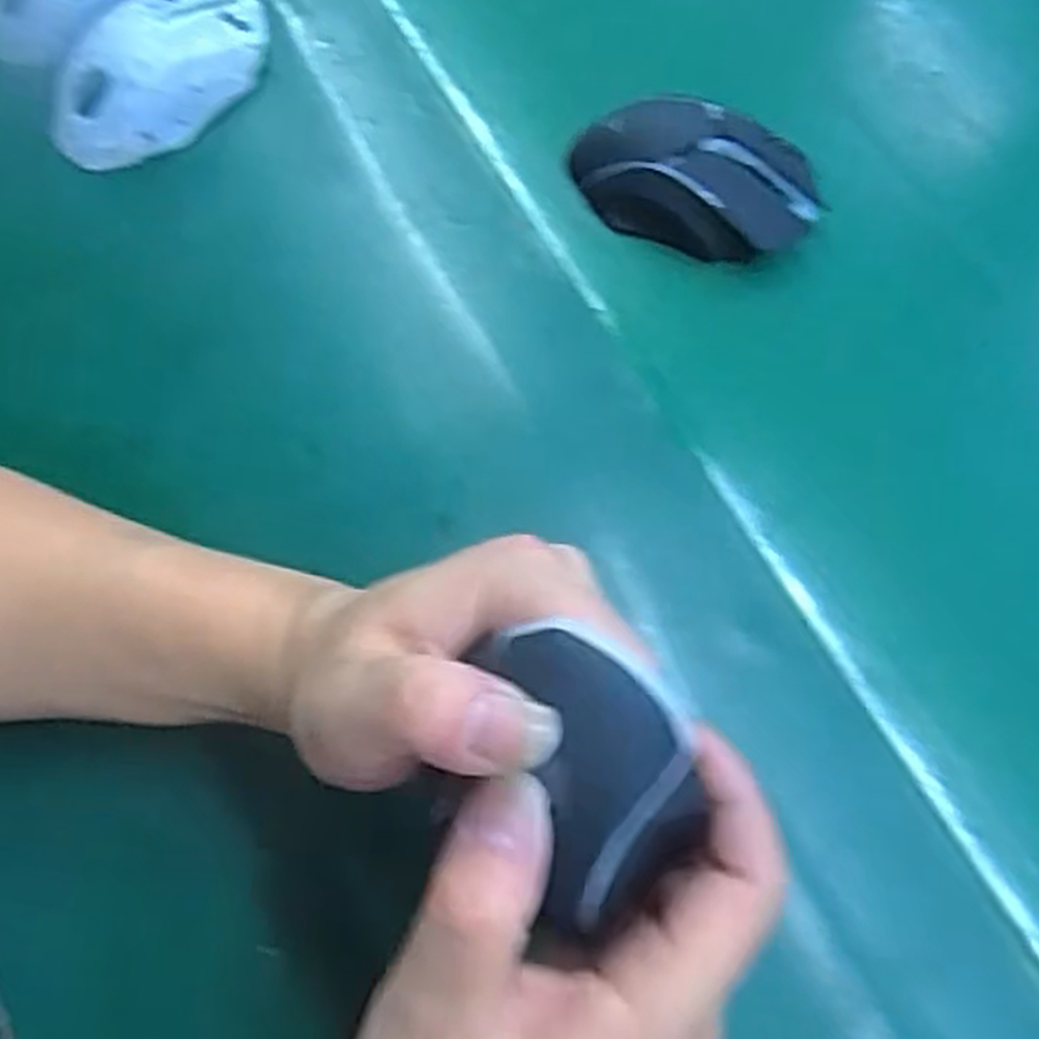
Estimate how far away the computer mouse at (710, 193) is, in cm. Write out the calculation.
Opposite edges: (577, 136), (820, 222)
Real span ~ 11.9 cm
Apparent span = sqrt((820 - 577)**2 + (222 - 136)**2) = 258 px
Focal length ~ 1030 px
Depth = focal length * real span / apparent span = 1030 * 11.9 / 258 = 47.5 cm
